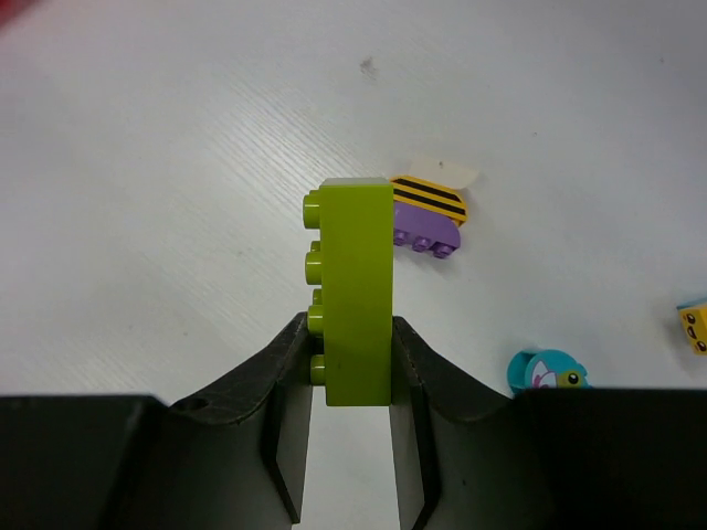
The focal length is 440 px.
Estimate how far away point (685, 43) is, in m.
0.355
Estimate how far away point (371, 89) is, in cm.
33.9
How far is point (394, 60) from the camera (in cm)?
34.4
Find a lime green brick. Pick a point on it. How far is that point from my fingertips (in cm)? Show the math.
Where the fingertips would meet: at (349, 324), depth ≈ 14.9 cm
Lime green brick: at (349, 262), depth ≈ 11.5 cm
Forward = object depth - fingertip depth = 11.5 - 14.9 = -3.4 cm
Right of the fingertips ≈ 0.0 cm
Down from the fingertips ≈ -2.1 cm
Distance = sqrt(forward^2 + right^2 + down^2) = sqrt((-3.4)^2 + 0.0^2 + (-2.1)^2) = 4.0 cm
